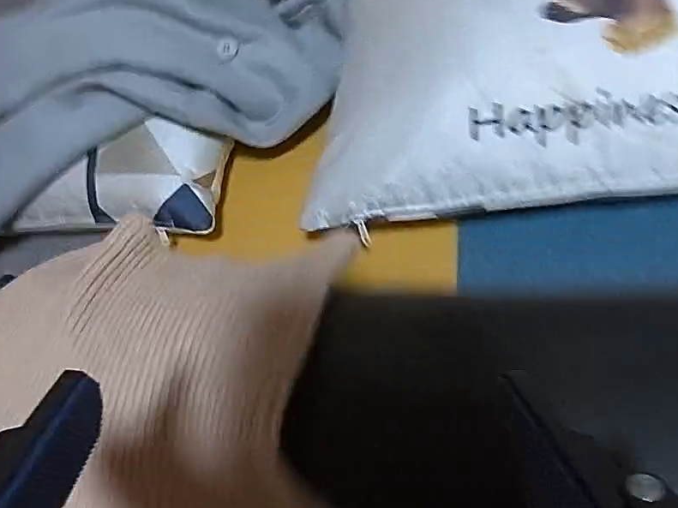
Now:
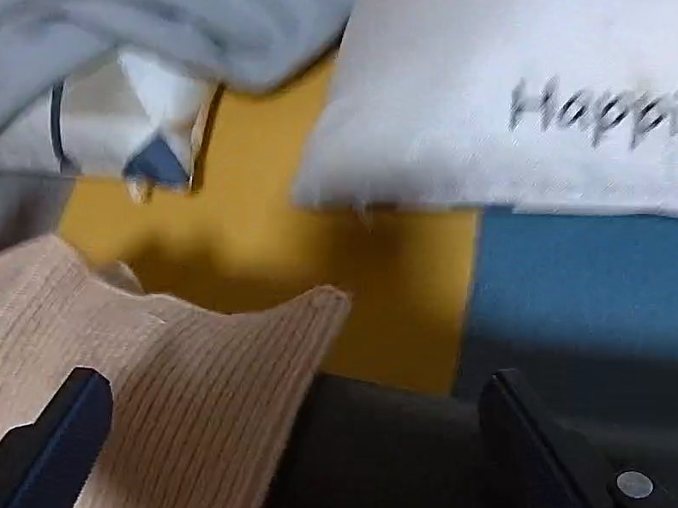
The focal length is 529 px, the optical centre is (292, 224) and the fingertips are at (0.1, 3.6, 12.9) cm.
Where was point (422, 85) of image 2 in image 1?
[400, 117]
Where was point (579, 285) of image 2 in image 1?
[546, 265]
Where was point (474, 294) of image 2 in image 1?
[461, 286]
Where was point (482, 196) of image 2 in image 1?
[457, 198]
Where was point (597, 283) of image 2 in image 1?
[562, 261]
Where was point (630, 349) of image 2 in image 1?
[599, 306]
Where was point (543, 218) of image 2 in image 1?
[510, 214]
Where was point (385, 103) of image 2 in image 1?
[372, 136]
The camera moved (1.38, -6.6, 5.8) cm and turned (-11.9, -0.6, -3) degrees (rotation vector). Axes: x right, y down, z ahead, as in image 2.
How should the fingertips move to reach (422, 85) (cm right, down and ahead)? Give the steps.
Same point in image 1: (400, 117)
Lens distortion: small
With the camera's turn undone = (400, 117) rotated by (11.9, 0.6, 3) degrees = (422, 2)
Parallax in y = 2 - 85 = -83 px
Pixels from centre = 2 - 224 = -222 px
Depth = (focal length * move down - pixels from centre * move ahead) / parallax = (529 * (-6.6) - (-222) * 5.8) / (-83) = (-3491.4 - (-1287.6)) / (-83) = -2203.8 / (-83) = 26.6 cm
Right of the camera ~ 6.8 cm
Down from the camera ~ -7.3 cm
From the fingertips = (right, down, depth) - fingertips = (6.8, -7.3, 26.6) - (0.1, 3.6, 12.9) = (6.7, -10.9, 13.7) cm
Between the fingers? no
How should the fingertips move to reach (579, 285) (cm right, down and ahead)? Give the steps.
Same point in image 1: (546, 265)
Lens distortion: large, but it has little effect on this depth
With the camera's turn undone = (546, 265) rotated by (11.9, 0.6, 3) degrees = (554, 168)
Parallax in y = 168 - 285 = -117 px
Pixels from centre = 168 - 224 = -56 px
Depth = (focal length * move down - pixels from centre * move ahead) / parallax = (529 * (-6.6) - (-56) * 5.8) / (-117) = (-3491.4 - (-324.8)) / (-117) = -3166.6 / (-117) = 27.1 cm
Right of the camera ~ 16.5 cm
Down from the camera ~ 3.5 cm
From the fingertips = (right, down, depth) - fingertips = (16.5, 3.5, 27.1) - (0.1, 3.6, 12.9) = (16.4, -0.1, 14.2) cm
Between the fingers? no
